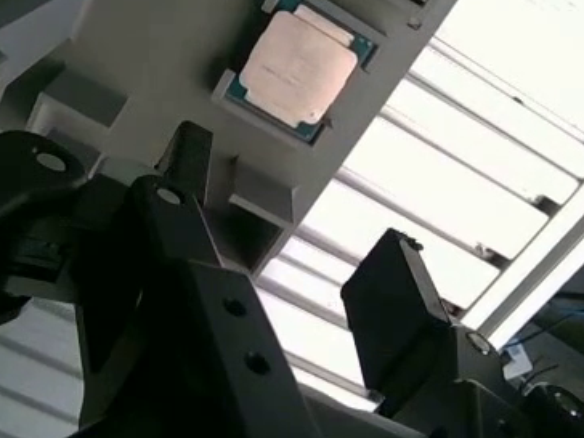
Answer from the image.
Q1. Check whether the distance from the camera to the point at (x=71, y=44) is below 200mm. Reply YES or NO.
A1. NO.

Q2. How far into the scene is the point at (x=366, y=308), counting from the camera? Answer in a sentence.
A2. In camera coordinates, the point at (x=366, y=308) has a depth of 145mm.

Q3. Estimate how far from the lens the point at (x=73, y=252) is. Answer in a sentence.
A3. Relative to the camera, the point at (x=73, y=252) sits at a depth of 103mm.

